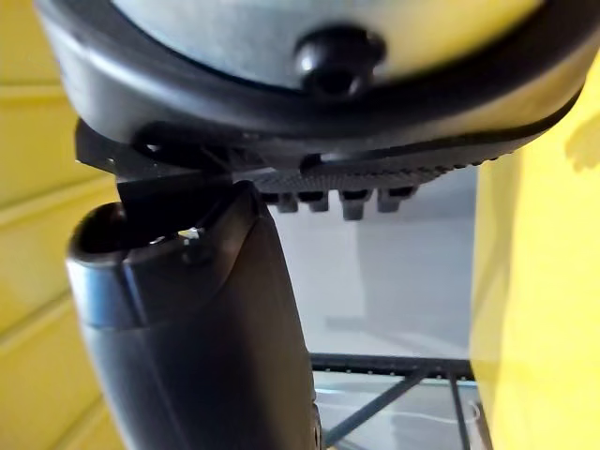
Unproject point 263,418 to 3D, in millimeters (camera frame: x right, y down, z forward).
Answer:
(-11, 49, 73)

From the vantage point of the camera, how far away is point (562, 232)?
0.699 feet

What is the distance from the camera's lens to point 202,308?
0.060 m

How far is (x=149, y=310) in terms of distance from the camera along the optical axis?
0.057 metres

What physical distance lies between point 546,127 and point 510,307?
317mm

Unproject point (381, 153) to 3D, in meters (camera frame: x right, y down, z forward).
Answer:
(0.019, -0.019, 0.071)

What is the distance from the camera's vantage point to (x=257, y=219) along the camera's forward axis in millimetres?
77

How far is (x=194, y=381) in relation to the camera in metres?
0.063

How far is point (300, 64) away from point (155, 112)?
0.095 feet

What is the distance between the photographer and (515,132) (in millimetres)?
64

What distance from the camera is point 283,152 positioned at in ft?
0.206

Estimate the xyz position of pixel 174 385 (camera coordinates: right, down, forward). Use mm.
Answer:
(-29, 34, 62)

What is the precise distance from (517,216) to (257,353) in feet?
1.074

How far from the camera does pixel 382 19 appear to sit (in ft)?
0.143

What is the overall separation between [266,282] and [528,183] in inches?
11.96

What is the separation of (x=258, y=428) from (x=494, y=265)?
388mm

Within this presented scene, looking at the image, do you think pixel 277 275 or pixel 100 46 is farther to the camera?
pixel 277 275

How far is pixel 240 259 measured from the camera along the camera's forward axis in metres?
0.067

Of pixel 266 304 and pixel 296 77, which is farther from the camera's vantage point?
pixel 266 304

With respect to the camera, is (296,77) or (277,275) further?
(277,275)

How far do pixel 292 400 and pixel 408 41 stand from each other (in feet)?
0.298
